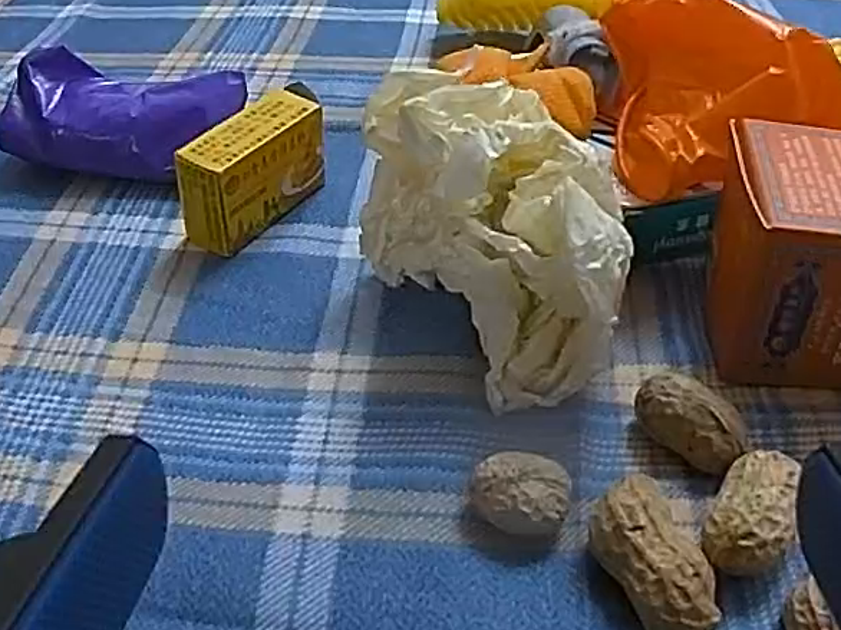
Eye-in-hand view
Query: What width must the gripper clear to close on the yellow box? Report lengths in centimeters.
Result: 2.9 centimeters
Query: In this picture, how far from the camera is the orange bag seen at x=699, y=63? Report lengths in centimeters.
Result: 21.6 centimeters
